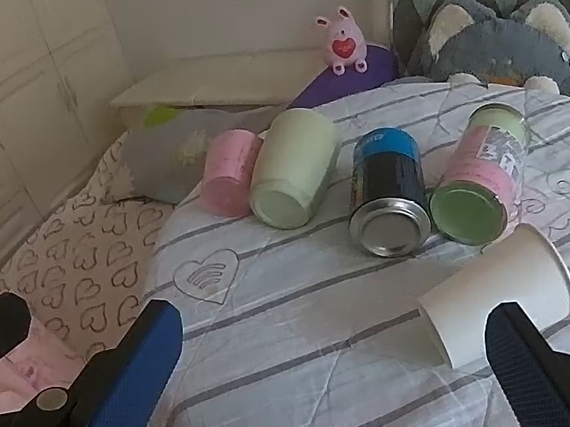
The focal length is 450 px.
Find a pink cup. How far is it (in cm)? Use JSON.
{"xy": [231, 172], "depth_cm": 43.6}
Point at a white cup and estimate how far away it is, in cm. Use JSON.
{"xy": [514, 276], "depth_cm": 25.6}
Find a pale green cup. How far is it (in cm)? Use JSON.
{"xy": [293, 168], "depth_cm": 41.0}
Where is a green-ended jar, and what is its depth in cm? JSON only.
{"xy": [475, 186], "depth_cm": 33.8}
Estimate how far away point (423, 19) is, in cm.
115.3
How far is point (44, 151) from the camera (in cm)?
171.8
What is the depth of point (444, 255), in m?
0.37
